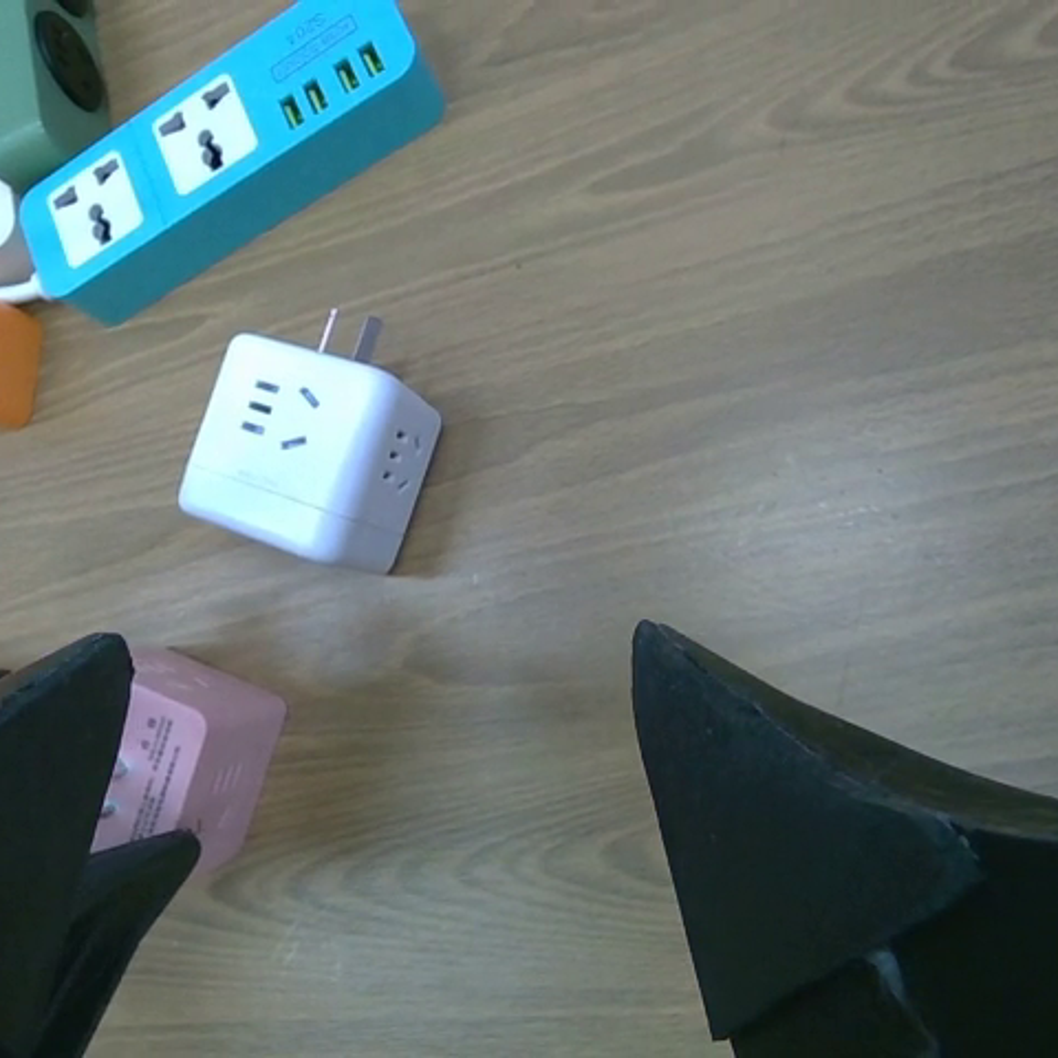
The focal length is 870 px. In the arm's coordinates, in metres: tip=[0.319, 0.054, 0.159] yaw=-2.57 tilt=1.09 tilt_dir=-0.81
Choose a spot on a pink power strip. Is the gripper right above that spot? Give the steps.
Pink power strip: at (199, 728)
Spot straight below the gripper: (539, 670)
Gap right in the picture ≈ -0.085 m
Gap up in the picture ≈ -0.016 m
Picture right, in the arm's axes = (cos(yaw), sin(yaw)) = (cos(-2.57), sin(-2.57)) = (-0.841, -0.541)
Picture up, in the arm's axes = (-sin(yaw), cos(yaw)) = (0.541, -0.841)
Move = gap right × picture right + gap up × picture up = -0.085 × (-0.841, -0.541) + (-0.016) × (0.541, -0.841) = (0.063, 0.059) m
Target = tip + move = (0.319, 0.054) + (0.063, 0.059) = (0.382, 0.113) m
Distance to move = √(0.063² + 0.059²) = 0.086 m
Lined up (within 0.02 m)? 0.086 ≥ 0.02, so no
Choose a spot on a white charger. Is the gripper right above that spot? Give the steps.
White charger: at (311, 450)
Spot straight below the gripper: (539, 670)
Gap right in the picture ≈ -0.049 m
Gap up in the picture ≈ 0.060 m
Picture right, in the arm's axes = (cos(yaw), sin(yaw)) = (cos(-2.57), sin(-2.57)) = (-0.841, -0.541)
Picture up, in the arm's axes = (-sin(yaw), cos(yaw)) = (0.541, -0.841)
Move = gap right × picture right + gap up × picture up = -0.049 × (-0.841, -0.541) + 0.060 × (0.541, -0.841) = (0.074, -0.024) m
Target = tip + move = (0.319, 0.054) + (0.074, -0.024) = (0.393, 0.030) m
Distance to move = √(0.074² + (-0.024)²) = 0.078 m
Lined up (within 0.02 m)? 0.078 ≥ 0.02, so no
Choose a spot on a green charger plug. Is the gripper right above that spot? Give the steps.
Green charger plug: at (34, 49)
Spot straight below the gripper: (539, 670)
Gap right in the picture ≈ -0.167 m
Gap up in the picture ≈ 0.227 m
Picture right, in the arm's axes = (cos(yaw), sin(yaw)) = (cos(-2.57), sin(-2.57)) = (-0.841, -0.541)
Picture up, in the arm's axes = (-sin(yaw), cos(yaw)) = (0.541, -0.841)
Move = gap right × picture right + gap up × picture up = -0.167 × (-0.841, -0.541) + 0.227 × (0.541, -0.841) = (0.263, -0.101) m
Target = tip + move = (0.319, 0.054) + (0.263, -0.101) = (0.582, -0.047) m
Distance to move = √(0.263² + (-0.101)²) = 0.282 m
Lined up (within 0.02 m)? 0.282 ≥ 0.02, so no
